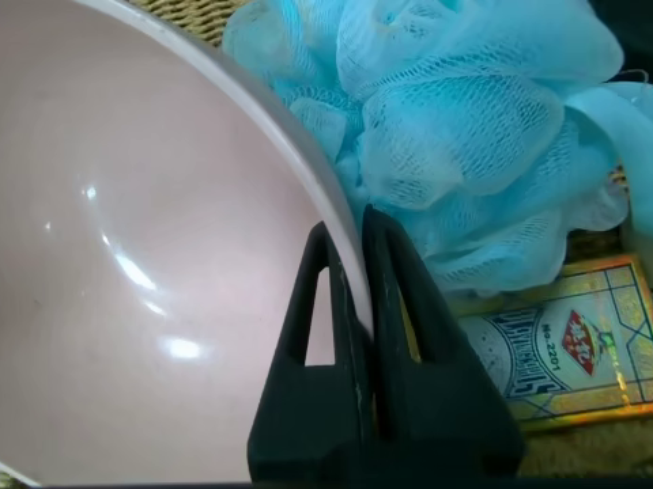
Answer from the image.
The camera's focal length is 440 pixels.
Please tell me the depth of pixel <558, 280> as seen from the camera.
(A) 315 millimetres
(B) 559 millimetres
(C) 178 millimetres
C
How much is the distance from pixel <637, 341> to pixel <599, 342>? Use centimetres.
1.4 centimetres
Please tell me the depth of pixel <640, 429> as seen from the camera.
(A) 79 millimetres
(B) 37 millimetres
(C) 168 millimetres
C
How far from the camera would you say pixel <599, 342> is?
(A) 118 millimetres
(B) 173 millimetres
B
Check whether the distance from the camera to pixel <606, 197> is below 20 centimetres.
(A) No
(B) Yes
B
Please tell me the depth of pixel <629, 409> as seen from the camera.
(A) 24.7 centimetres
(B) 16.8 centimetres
B
